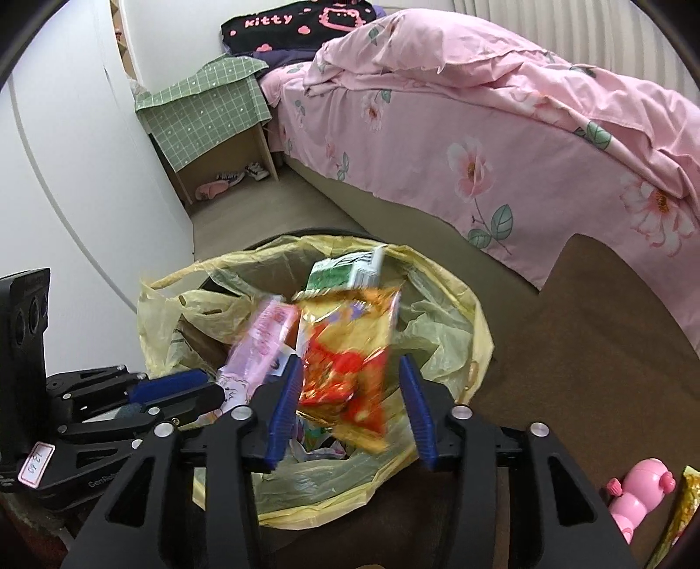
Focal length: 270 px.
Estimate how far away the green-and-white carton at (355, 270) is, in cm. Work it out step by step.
Actual size ≈ 6.0 cm
Opposite edges: (308, 278), (382, 266)
Size in the image = sqrt((382 - 308)^2 + (278 - 266)^2) = 75 px
Depth = focal length * actual size / size in the image = 270 * 6.0 / 75 = 21.6 cm
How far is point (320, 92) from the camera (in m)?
0.676
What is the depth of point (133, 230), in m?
0.568
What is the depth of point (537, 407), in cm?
10.6
